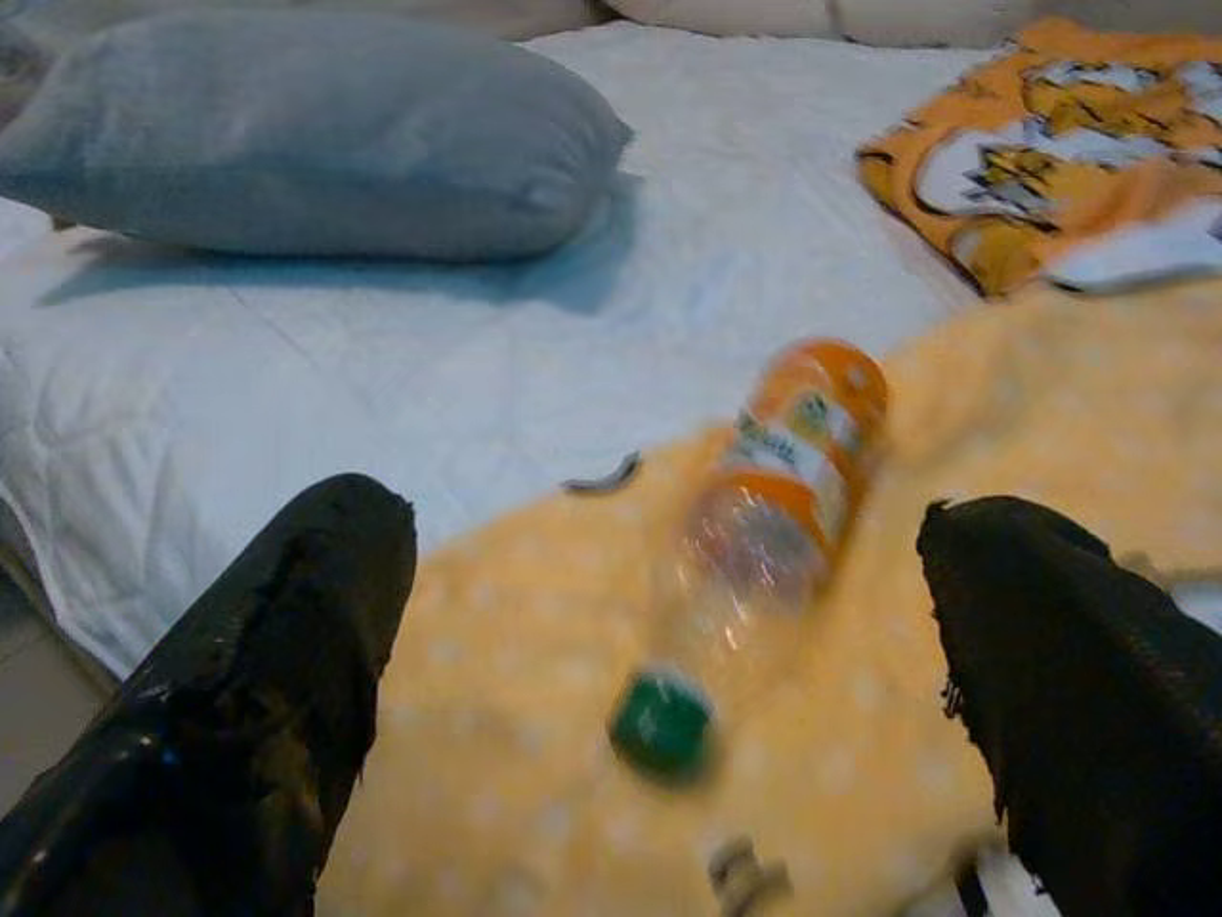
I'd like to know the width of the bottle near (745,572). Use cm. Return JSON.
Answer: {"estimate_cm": 5.7}
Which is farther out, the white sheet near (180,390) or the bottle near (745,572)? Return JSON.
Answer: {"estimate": "white sheet"}
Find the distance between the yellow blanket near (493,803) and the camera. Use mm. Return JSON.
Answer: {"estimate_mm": 253}
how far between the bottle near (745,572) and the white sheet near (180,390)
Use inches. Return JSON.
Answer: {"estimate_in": 14.9}
